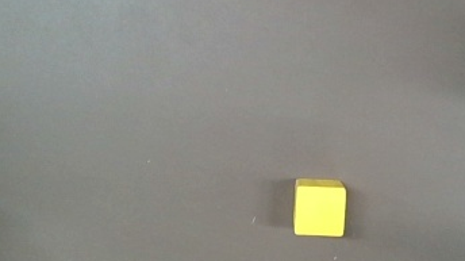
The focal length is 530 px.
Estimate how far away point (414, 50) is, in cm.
57.4
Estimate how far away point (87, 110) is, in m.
0.570
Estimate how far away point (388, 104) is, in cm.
57.4
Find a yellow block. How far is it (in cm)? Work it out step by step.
Pixel: (321, 207)
Opposite edges: (292, 208), (348, 208)
Apparent size = 348 - 292 = 56 px
Physical size ≈ 5.5 cm
Distance from the camera = focal length × physical size / apparent size = 530 × 5.5 / 56 = 52.1 cm
